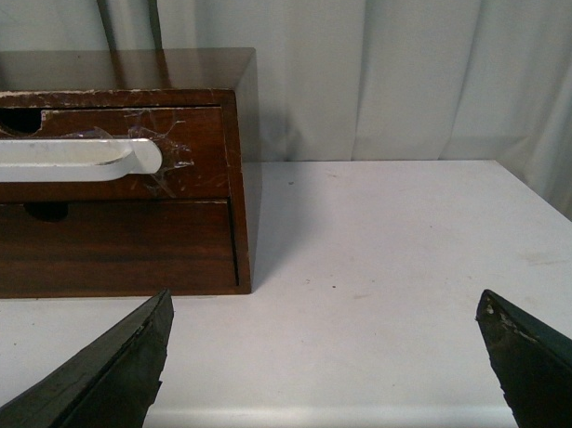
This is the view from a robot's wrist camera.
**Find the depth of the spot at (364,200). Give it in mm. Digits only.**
566

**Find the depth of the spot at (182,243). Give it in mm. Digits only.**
347

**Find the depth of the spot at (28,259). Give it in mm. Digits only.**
356

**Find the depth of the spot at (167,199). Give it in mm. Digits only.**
325

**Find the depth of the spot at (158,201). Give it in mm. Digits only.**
325

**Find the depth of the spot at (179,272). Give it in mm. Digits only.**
367

